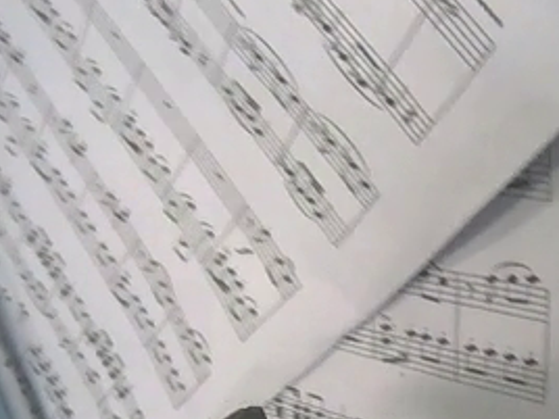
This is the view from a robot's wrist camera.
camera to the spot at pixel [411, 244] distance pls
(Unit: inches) Approx. 6.7 inches.
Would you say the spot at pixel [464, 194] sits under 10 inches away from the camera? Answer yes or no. Yes.
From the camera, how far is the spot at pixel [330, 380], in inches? Approx. 7.7 inches.
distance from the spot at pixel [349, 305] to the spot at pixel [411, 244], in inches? Approx. 1.0 inches.
